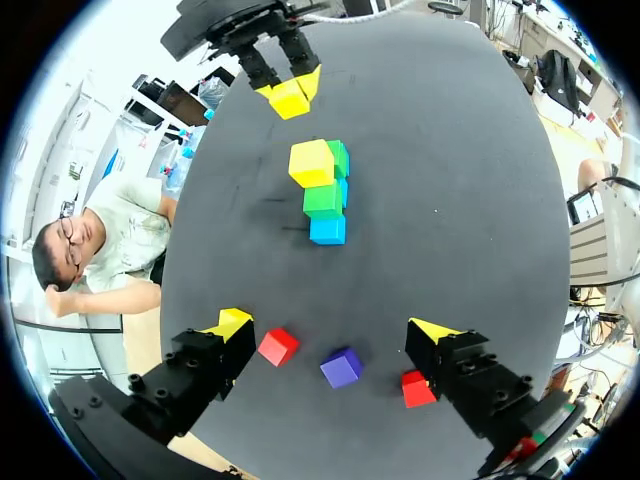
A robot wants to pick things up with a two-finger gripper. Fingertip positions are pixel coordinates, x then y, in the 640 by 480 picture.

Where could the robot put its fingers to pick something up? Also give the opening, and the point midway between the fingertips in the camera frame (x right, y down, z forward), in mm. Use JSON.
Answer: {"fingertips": [[265, 332], [300, 359]], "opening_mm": 54, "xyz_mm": [-55, 118, 222]}

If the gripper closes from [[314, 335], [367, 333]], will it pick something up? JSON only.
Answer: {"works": false, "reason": "misses"}

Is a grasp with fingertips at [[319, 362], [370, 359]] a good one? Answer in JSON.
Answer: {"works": true}

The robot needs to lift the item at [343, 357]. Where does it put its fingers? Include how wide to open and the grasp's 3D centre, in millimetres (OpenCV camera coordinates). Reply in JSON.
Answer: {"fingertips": [[316, 360], [372, 373]], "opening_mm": 62, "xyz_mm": [15, 131, 197]}

